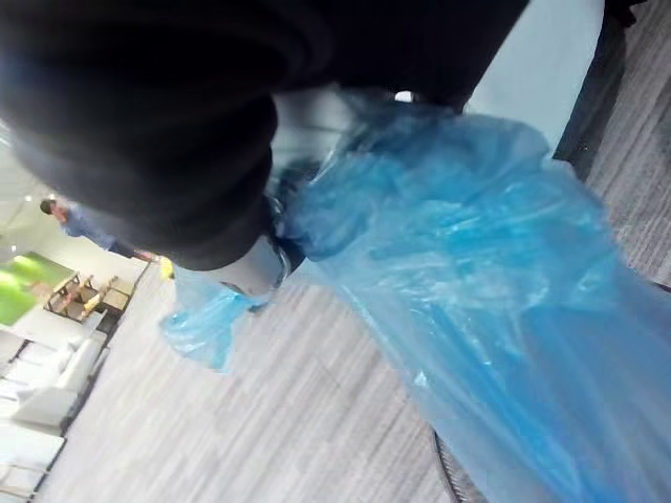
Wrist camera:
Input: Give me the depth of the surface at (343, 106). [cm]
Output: about 9.0 cm
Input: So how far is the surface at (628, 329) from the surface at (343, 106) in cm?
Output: about 14.6 cm
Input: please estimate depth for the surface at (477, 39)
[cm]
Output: about 7.0 cm
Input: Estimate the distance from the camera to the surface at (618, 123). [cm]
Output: about 58.8 cm
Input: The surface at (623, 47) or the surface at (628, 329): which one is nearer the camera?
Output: the surface at (628, 329)
